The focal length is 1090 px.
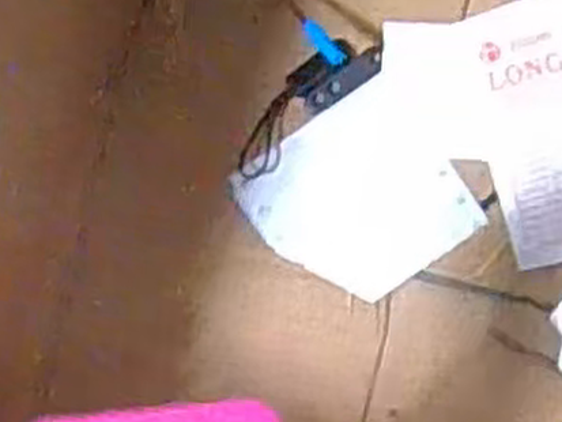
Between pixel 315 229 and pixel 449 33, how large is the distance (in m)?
0.090

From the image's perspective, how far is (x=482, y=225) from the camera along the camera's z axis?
409mm

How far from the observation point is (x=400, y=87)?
1.360 ft

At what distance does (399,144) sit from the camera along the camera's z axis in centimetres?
41.6

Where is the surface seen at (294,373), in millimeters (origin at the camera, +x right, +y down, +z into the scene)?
(5, 61, 410)

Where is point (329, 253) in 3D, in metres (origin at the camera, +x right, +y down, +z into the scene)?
(0.019, 0.016, 0.417)

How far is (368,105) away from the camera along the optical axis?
1.370 feet

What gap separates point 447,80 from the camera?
411mm

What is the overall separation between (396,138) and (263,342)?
0.093m

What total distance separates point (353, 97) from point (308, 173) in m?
0.034

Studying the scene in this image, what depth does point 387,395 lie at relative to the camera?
410mm

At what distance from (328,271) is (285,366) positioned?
1.57 inches

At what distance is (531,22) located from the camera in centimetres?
40.2

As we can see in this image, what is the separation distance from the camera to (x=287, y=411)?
0.409m

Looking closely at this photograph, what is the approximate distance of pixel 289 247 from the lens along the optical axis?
41.9 cm

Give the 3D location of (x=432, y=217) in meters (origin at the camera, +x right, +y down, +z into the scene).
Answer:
(0.058, 0.002, 0.413)

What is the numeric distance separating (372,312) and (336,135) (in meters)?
0.069

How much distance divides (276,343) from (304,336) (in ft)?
0.035
